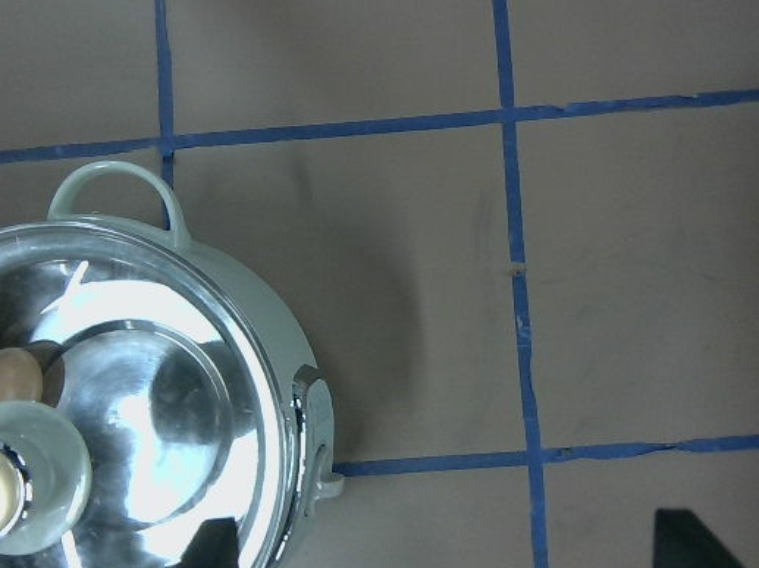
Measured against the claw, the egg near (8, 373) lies left.
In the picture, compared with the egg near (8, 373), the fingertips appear lower.
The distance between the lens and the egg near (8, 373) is 40.8 cm.
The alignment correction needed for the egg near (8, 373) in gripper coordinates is 24.2 cm to the left and 2.5 cm down.
